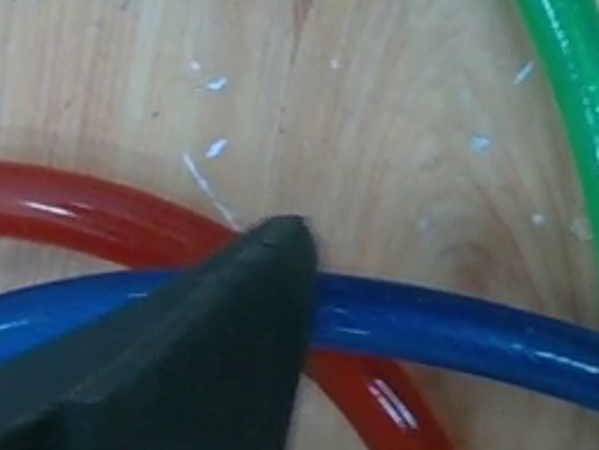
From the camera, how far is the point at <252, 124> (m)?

Approx. 0.179 m.

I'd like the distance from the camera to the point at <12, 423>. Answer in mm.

Approx. 88 mm.

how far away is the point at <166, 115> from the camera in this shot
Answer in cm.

Approx. 18.3 cm.

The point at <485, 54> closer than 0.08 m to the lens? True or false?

False.

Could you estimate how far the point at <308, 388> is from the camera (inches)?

Approx. 7.2 in.

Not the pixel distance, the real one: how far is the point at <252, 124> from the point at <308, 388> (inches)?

Approx. 1.8 in.

